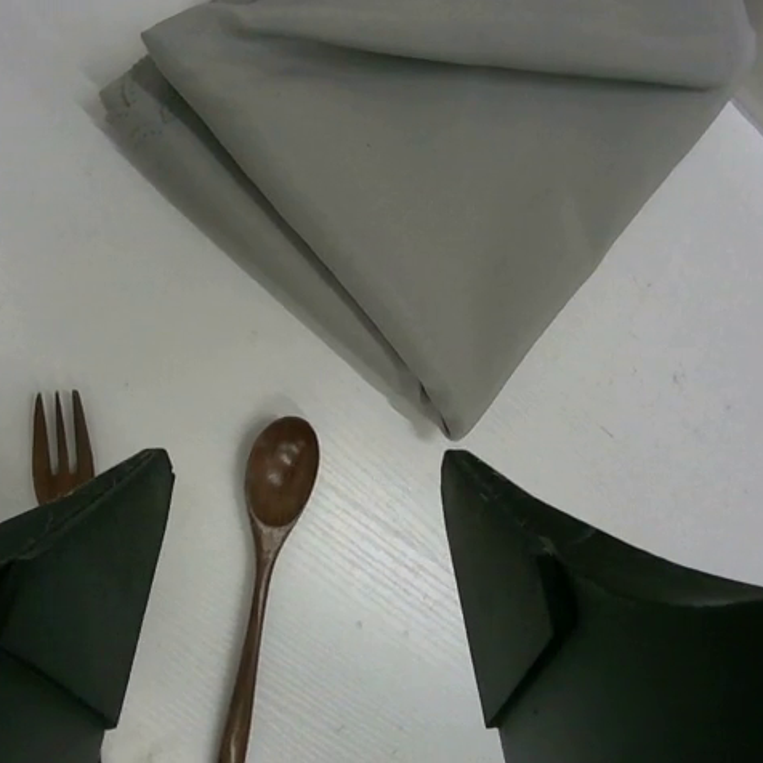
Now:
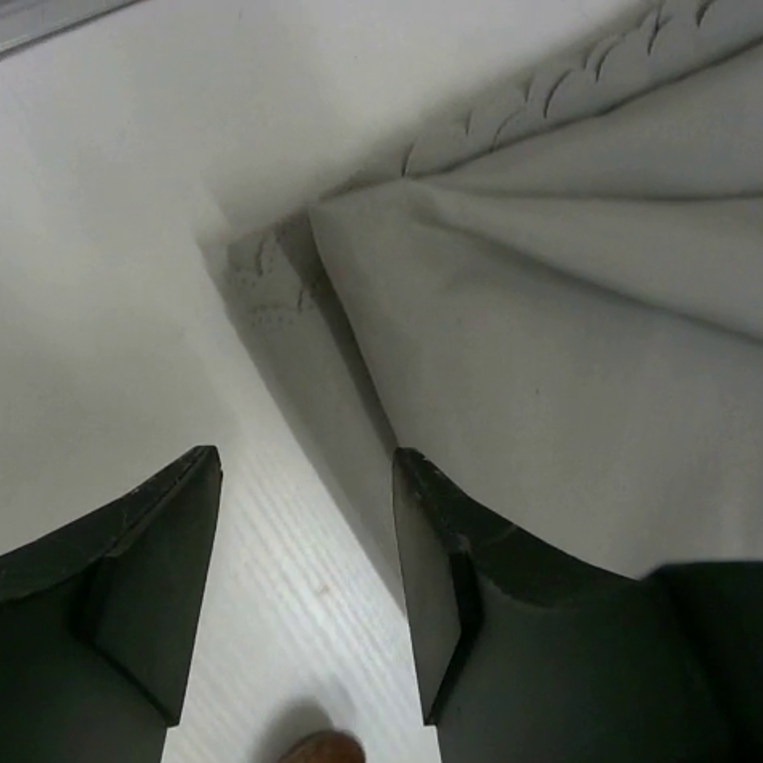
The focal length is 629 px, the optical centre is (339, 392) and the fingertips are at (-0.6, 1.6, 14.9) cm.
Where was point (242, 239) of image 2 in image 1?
[108, 87]
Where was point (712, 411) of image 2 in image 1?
[534, 143]
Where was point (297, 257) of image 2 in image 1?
[151, 86]
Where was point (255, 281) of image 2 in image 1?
[126, 112]
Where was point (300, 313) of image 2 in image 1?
[165, 124]
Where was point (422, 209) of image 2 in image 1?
[231, 25]
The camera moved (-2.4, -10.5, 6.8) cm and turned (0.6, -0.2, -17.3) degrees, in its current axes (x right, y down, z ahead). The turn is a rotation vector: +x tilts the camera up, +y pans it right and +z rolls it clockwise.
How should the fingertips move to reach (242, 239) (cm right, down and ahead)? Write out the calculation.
Same point in image 1: (108, 87)
Lens distortion: small
Corrected for the turn = (108, 87) rotated by (-0.6, 0.2, 17.3) degrees = (211, 41)
Parallax in y = 41 − 239 = -198 px
Pixels from centre = 41 − 392 = -351 px
Depth = (focal length × move down − pixels from centre × move ahead) / parallax = (629 × (-10.5) − (-351) × 6.8) / (-198) = (-6604.5 − (-2386.8)) / (-198) = -4217.7 / (-198) = 21.3 cm
Right of the camera = (x − centre x) × depth / focal length = (242 − 339) × 21.3 / 629 = -3.3 cm
Down from the camera = (y − centre y) × depth / focal length = (239 − 392) × 21.3 / 629 = -5.2 cm
Offset = (right, down, depth) − fingertips = (-3.3, -5.2, 21.3) − (-0.6, 1.6, 14.9) = (-2.7, -6.8, 6.4) cm
Between the fingers? no
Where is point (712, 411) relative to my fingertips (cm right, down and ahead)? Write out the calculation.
Same point in image 1: (534, 143)
Lens distortion: small
Corrected for the turn = (534, 143) rotated by (-0.6, 0.2, 17.3) degrees = (600, 219)
Parallax in y = 219 − 411 = -192 px
Pixels from centre = 219 − 392 = -173 px
Depth = (focal length × move down − pixels from centre × move ahead) / parallax = (629 × (-10.5) − (-173) × 6.8) / (-192) = (-6604.5 − (-1176.4)) / (-192) = -5428.1 / (-192) = 28.3 cm
Right of the camera ≈ 17.0 cm
Down from the camera ≈ 0.9 cm
Offset = (right, down, depth) − fingertips = (17.0, 0.9, 28.3) − (-0.6, 1.6, 14.9) = (17.6, -0.7, 13.4) cm
Between the fingers? no
